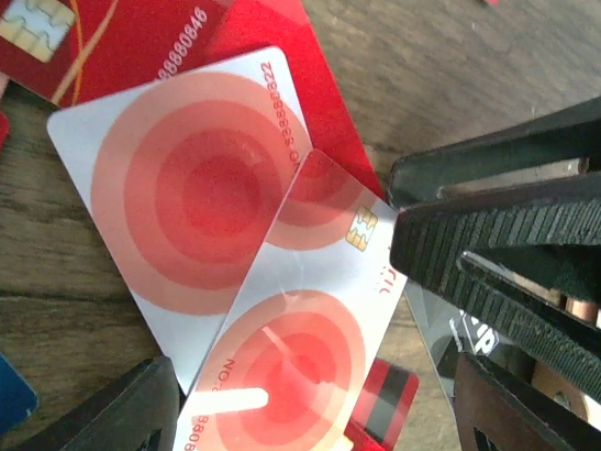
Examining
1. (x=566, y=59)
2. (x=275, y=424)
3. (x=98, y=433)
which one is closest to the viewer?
(x=98, y=433)

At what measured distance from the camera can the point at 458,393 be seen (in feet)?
0.305

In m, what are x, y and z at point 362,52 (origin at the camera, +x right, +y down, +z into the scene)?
(0.017, -0.048, 0.119)

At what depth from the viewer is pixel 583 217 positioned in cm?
8.0

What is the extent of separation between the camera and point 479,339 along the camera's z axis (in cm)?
16.4

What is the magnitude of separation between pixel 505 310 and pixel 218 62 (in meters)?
0.084

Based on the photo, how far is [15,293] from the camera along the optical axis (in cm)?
8.1

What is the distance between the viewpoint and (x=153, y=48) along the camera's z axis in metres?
0.086

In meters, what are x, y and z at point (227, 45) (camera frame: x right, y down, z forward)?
(-0.016, -0.040, 0.095)

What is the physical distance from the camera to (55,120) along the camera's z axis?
0.077 metres

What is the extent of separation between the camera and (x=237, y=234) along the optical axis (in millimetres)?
101

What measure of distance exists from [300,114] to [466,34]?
7.5 centimetres

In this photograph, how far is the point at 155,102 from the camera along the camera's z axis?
0.285 feet

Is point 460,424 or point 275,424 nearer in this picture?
point 460,424

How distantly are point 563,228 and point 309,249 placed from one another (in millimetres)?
58

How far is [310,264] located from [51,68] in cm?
7.1

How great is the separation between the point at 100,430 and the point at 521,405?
6.5 centimetres

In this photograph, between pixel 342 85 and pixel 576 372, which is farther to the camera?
pixel 342 85

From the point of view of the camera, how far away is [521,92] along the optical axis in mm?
163

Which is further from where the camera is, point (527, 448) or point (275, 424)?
point (275, 424)

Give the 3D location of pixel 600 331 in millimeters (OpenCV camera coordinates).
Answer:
(72, 25, 100)

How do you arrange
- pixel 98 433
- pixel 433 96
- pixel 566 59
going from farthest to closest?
pixel 566 59 > pixel 433 96 > pixel 98 433
